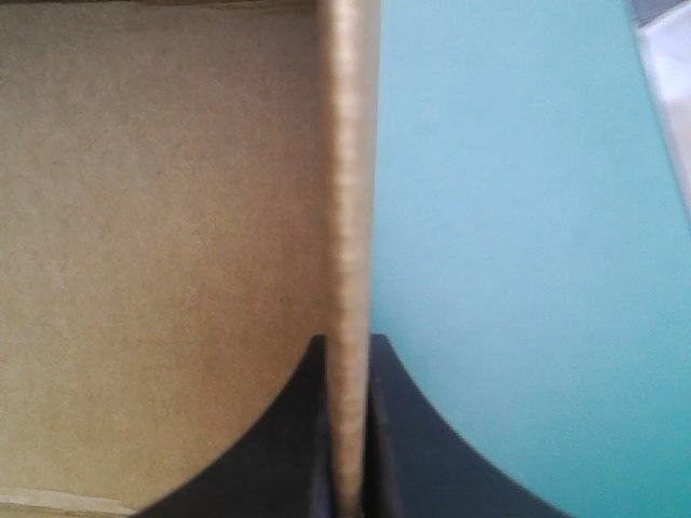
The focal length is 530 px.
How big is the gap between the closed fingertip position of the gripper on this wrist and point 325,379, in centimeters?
2.7

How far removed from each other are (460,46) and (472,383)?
17.6cm

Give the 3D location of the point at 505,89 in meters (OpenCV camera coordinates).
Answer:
(0.086, -0.077, 0.285)

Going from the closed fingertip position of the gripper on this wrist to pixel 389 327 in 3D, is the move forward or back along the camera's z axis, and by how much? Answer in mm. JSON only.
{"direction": "forward", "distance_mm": 143}

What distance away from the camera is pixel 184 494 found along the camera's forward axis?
0.063 m

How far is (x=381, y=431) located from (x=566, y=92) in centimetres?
25.6

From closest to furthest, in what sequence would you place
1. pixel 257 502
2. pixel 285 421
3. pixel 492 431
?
pixel 257 502 < pixel 285 421 < pixel 492 431

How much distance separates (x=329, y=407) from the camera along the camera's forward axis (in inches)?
3.45

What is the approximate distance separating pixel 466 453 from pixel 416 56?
24.8 centimetres

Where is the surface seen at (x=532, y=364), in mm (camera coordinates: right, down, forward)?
(93, 64, 264)

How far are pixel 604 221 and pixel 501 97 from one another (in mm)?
83

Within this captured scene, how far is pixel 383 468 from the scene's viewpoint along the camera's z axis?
71 mm

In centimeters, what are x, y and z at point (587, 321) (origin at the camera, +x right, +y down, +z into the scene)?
(12.1, 4.3, 26.7)

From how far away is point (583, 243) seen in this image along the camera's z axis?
0.897ft

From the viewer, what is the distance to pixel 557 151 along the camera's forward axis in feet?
0.920

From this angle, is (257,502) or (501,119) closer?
(257,502)

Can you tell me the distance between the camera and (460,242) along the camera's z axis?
273 mm

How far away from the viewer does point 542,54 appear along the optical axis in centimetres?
28.8

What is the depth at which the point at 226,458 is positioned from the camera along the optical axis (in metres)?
0.073

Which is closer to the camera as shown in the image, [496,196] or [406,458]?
[406,458]

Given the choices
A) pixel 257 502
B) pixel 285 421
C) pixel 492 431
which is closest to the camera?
pixel 257 502

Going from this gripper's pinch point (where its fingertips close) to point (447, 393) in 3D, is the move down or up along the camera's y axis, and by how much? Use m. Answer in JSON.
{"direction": "down", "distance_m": 0.046}

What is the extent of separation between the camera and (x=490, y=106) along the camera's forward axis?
28.4 centimetres

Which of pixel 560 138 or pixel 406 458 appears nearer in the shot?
pixel 406 458

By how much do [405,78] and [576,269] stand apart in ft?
0.435

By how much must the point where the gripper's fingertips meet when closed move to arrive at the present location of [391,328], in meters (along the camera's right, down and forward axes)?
(0.022, 0.015, 0.143)

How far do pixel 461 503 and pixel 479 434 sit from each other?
213mm
